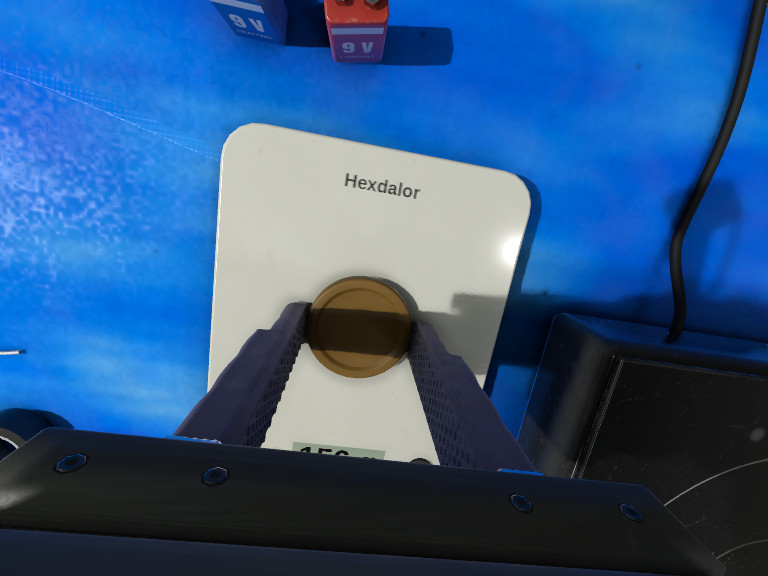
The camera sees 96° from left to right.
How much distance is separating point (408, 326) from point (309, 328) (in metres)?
0.06

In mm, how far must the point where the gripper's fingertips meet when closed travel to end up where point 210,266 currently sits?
97

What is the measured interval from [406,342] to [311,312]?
0.186 ft

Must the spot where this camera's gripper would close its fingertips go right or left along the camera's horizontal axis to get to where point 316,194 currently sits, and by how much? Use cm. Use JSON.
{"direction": "left", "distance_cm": 2.1}

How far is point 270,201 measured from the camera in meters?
0.18

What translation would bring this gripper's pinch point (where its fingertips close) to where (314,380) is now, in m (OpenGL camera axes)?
(-0.028, -0.031, -0.007)

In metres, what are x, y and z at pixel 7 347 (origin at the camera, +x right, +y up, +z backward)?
(-0.230, -0.036, -0.213)

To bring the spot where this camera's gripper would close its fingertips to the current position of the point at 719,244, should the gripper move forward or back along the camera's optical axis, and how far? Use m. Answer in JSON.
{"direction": "forward", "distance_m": 0.022}

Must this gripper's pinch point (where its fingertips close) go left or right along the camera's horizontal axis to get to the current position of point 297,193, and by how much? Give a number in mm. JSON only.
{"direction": "left", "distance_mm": 31}

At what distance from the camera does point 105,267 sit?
20.5 cm

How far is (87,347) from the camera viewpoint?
0.22 meters

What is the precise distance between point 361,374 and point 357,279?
2.25 inches

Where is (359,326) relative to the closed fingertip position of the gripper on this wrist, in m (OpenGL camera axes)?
(0.001, 0.003, 0.008)

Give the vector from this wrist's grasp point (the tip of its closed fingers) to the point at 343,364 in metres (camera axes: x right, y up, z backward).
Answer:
(-0.009, -0.019, 0.002)

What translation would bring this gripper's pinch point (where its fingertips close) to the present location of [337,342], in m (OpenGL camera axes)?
(-0.012, -0.006, 0.006)

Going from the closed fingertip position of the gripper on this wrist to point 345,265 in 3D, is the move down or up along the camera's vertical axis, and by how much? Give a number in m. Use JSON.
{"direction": "up", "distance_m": 0.038}

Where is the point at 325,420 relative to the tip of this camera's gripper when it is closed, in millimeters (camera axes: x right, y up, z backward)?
(-22, -58, -14)

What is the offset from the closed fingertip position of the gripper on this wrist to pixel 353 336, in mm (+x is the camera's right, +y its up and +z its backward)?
(-3, -2, 6)

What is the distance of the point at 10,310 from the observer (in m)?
0.21

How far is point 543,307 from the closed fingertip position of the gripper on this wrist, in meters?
0.12
